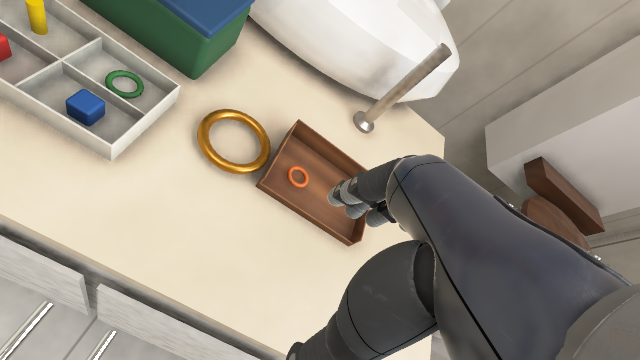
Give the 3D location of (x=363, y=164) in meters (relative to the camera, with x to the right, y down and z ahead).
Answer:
(0.087, -0.031, 0.608)

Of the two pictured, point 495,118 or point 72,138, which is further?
point 495,118

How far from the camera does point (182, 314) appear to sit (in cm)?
47.1

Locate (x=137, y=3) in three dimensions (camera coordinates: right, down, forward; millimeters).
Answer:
(-237, -230, 397)

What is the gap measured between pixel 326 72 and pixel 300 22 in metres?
0.116

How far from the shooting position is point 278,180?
0.474 metres

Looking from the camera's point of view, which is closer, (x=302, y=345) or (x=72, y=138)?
(x=302, y=345)

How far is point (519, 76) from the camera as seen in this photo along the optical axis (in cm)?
118.4

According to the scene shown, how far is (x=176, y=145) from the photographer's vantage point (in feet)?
1.360

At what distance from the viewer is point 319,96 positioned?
62.6 centimetres

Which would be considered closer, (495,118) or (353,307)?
(353,307)

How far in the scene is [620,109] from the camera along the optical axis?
858 millimetres

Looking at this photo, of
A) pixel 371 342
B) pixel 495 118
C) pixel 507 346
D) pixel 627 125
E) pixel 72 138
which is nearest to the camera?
pixel 507 346

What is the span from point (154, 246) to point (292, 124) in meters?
0.302

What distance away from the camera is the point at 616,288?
0.214 feet

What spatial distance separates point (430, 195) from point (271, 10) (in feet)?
1.784

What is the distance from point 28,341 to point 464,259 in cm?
108.6

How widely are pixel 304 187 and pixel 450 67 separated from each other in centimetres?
44.3

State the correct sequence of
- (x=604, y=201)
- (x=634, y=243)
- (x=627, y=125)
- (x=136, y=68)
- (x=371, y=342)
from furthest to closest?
(x=634, y=243) → (x=604, y=201) → (x=627, y=125) → (x=136, y=68) → (x=371, y=342)

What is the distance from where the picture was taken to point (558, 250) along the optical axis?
2.82 inches

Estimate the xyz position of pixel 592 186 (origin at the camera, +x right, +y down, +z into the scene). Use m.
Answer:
(0.947, 0.023, 1.061)

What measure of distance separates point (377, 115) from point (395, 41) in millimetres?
139

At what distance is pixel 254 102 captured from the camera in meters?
0.523
